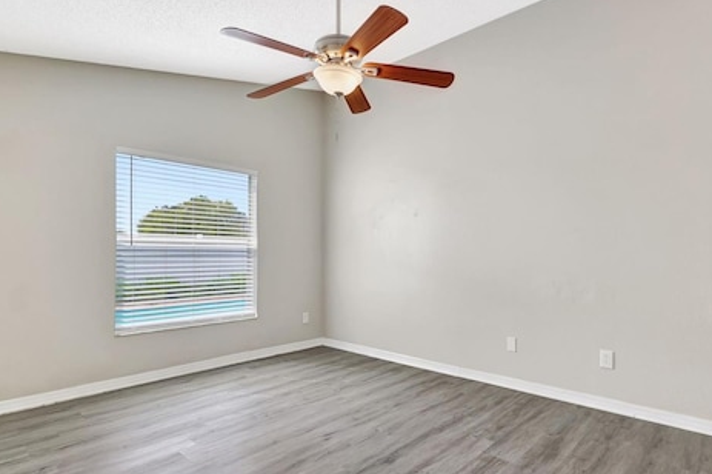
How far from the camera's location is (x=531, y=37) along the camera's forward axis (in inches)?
139

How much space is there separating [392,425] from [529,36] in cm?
324

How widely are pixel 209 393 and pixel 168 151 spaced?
2.20 metres

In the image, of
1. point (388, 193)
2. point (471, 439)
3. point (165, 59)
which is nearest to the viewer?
point (471, 439)

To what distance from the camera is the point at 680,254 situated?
2.81 metres

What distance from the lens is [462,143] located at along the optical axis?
3971mm

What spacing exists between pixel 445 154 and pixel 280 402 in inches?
104

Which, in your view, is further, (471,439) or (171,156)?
(171,156)

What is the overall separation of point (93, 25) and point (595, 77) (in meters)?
3.58

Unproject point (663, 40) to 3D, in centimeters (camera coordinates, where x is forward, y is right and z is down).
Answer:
(290, 210, -133)

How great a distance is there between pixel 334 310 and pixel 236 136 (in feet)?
7.39

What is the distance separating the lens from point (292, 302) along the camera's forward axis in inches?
194

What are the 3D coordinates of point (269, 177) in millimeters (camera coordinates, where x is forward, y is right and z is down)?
(4746, -943, -646)

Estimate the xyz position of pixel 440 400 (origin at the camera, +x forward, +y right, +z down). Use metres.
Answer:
(3.32, 0.67, 1.30)

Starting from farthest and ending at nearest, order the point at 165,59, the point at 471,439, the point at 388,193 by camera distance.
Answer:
the point at 388,193
the point at 165,59
the point at 471,439

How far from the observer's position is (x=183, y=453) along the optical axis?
98.7 inches

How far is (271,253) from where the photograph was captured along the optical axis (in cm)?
474

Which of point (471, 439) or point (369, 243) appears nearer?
point (471, 439)

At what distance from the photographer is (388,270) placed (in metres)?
4.57

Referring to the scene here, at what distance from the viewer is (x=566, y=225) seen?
3.33 m

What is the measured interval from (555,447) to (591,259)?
4.64 ft

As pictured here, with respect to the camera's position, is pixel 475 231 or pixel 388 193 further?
pixel 388 193

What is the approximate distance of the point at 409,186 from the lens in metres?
4.39
